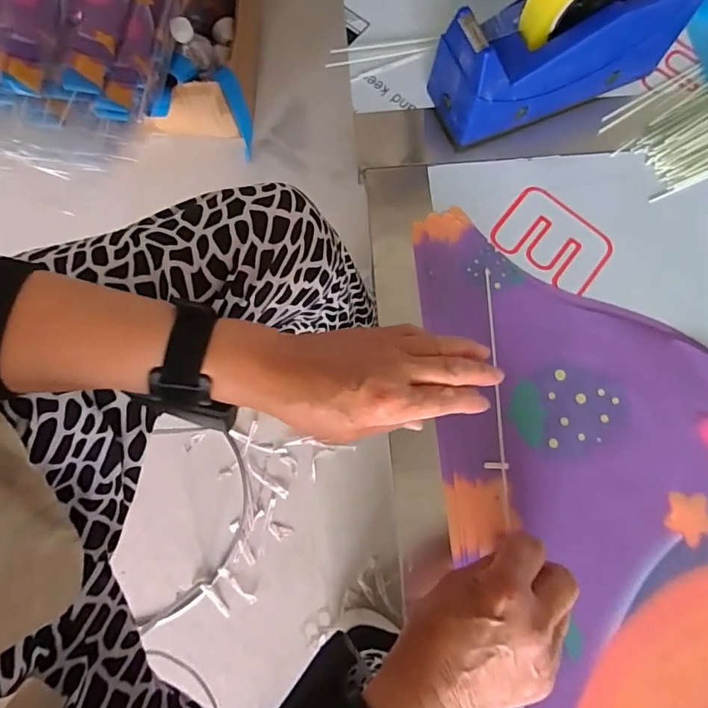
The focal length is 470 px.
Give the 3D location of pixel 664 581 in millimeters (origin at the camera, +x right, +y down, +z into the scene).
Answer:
(225, 162, 348)

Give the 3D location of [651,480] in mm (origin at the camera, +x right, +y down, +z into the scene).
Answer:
(227, 94, 357)

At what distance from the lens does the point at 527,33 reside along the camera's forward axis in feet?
1.08

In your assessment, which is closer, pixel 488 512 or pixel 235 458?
pixel 488 512

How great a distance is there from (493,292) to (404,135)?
171 millimetres

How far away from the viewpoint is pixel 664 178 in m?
0.39

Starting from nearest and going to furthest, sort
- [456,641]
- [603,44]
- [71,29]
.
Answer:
[456,641] → [603,44] → [71,29]

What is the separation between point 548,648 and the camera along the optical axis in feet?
0.91

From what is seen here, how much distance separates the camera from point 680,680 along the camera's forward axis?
33.3 cm

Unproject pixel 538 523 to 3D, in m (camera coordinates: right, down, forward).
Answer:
(0.136, 0.122, 0.352)

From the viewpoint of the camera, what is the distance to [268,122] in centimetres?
91.2

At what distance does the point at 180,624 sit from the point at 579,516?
0.68 metres

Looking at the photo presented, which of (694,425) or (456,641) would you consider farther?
(694,425)

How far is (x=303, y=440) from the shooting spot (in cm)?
82.1

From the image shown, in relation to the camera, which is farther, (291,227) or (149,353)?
(291,227)

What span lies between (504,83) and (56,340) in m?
0.35

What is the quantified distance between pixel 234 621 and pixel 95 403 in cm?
57.6

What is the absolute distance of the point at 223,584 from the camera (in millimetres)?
789

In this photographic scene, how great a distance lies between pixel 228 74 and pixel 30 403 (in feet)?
2.15

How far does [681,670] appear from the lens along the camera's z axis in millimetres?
335

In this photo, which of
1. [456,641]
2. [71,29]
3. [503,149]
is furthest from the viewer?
[71,29]

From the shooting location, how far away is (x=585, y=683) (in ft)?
1.12

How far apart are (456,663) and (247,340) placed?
0.713 feet
